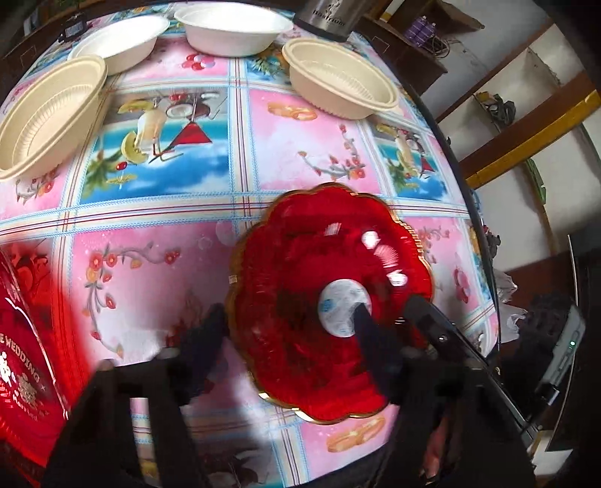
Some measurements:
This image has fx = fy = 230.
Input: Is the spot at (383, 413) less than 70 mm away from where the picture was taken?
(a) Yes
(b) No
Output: b
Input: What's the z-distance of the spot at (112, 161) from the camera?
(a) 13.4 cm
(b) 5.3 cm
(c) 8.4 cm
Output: a
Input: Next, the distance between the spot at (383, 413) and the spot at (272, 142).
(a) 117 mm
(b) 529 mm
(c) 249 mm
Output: c
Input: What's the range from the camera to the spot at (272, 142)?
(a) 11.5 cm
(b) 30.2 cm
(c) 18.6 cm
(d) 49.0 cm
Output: c
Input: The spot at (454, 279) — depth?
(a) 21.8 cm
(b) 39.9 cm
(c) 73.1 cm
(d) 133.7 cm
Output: a
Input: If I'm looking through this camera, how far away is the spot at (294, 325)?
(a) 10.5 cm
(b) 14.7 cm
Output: b
